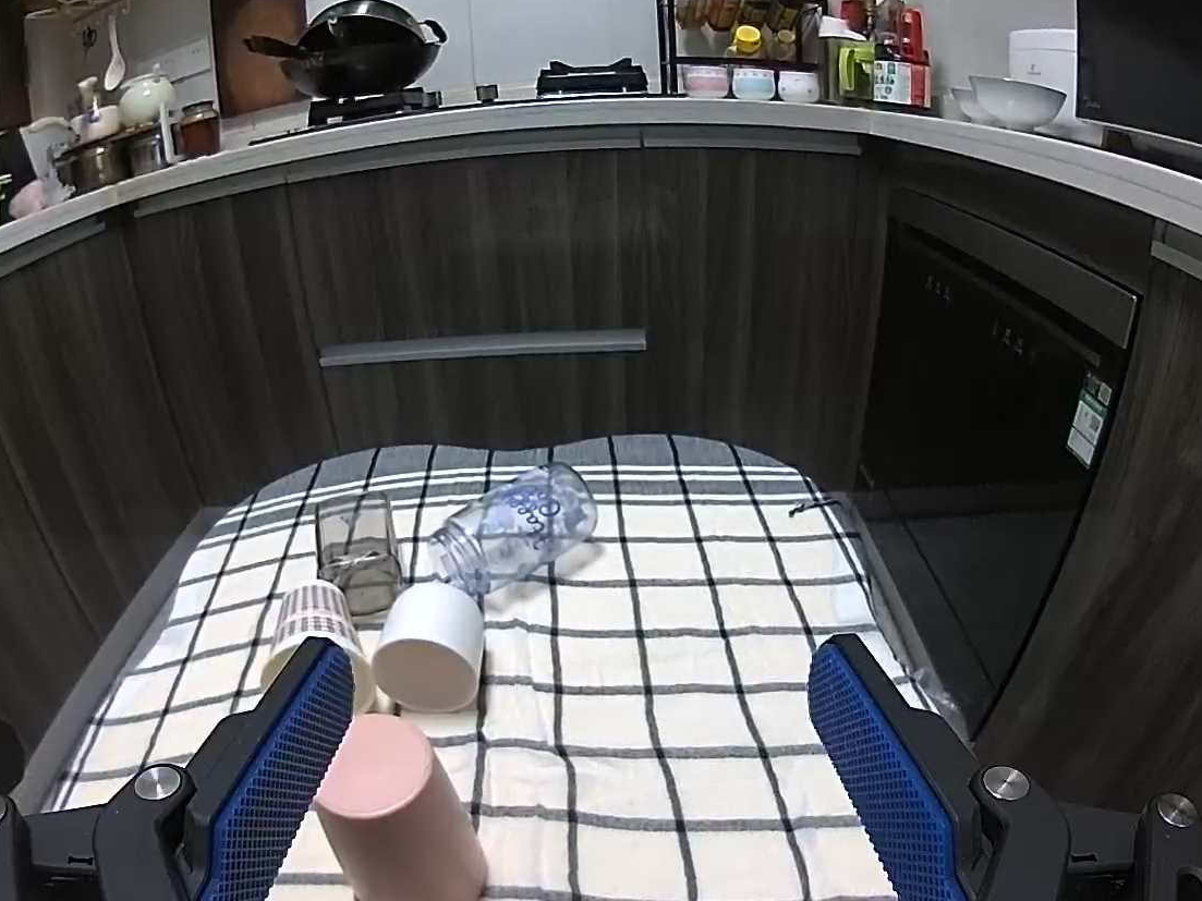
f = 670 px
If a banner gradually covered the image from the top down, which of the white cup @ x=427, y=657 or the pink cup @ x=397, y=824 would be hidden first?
the white cup

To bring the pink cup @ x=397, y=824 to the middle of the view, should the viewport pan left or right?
left

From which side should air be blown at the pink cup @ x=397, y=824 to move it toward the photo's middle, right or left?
left

